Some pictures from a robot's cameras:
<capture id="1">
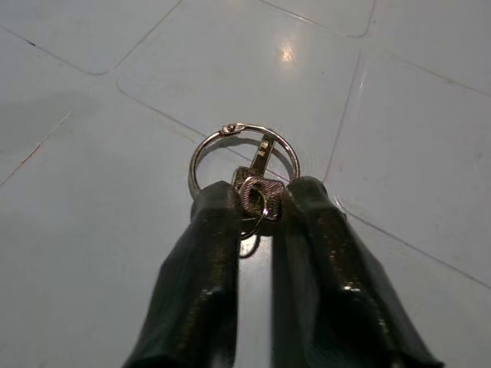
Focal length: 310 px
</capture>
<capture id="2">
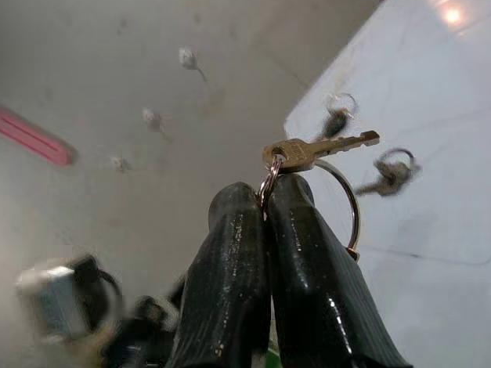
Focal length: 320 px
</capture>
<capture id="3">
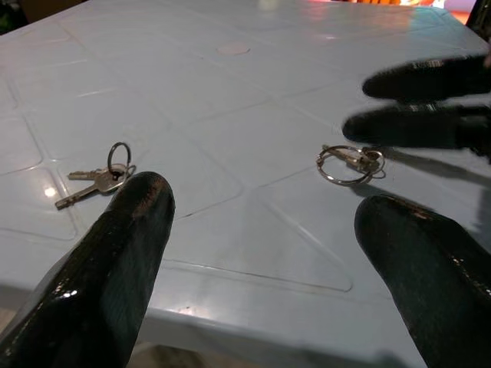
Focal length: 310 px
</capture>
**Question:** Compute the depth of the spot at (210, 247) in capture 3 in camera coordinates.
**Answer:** About 189 mm.

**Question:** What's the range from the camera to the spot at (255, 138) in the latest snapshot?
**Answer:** About 275 mm.

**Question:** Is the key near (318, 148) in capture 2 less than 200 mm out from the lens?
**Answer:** Yes.

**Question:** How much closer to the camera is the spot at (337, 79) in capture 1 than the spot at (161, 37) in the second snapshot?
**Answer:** 725 mm.

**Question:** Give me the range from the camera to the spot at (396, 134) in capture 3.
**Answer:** About 190 mm.

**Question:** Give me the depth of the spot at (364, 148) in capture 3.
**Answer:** About 257 mm.

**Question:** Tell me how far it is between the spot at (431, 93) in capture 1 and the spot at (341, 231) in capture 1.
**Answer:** About 128 mm.

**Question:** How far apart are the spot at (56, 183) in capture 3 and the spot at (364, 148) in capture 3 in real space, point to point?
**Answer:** About 244 mm.

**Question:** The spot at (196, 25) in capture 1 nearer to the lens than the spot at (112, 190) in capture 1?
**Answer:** No.

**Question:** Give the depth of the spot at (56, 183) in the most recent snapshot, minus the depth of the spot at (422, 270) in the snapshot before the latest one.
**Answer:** 48 mm.

